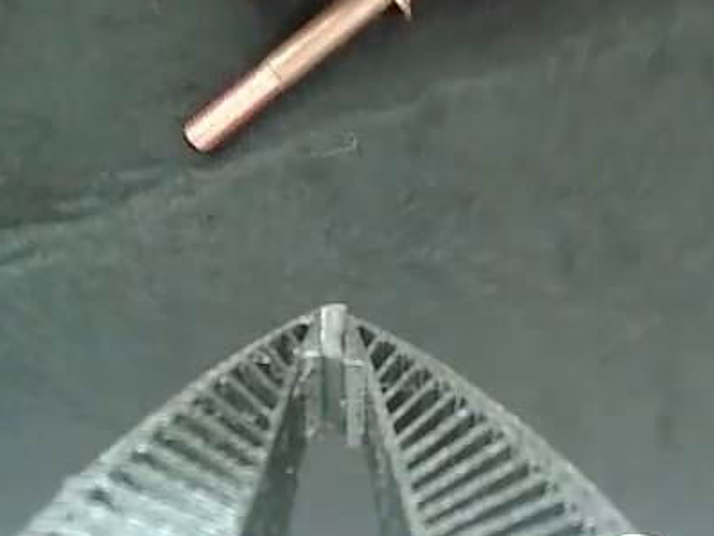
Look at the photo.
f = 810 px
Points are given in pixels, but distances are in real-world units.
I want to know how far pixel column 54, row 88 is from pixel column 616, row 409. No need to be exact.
around 164 mm
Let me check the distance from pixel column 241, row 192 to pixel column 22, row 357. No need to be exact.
around 68 mm
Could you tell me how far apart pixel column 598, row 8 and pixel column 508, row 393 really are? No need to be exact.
around 102 mm
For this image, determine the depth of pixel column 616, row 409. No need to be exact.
around 215 mm
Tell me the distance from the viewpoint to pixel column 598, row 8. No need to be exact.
around 201 mm
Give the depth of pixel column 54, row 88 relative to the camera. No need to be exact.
around 204 mm
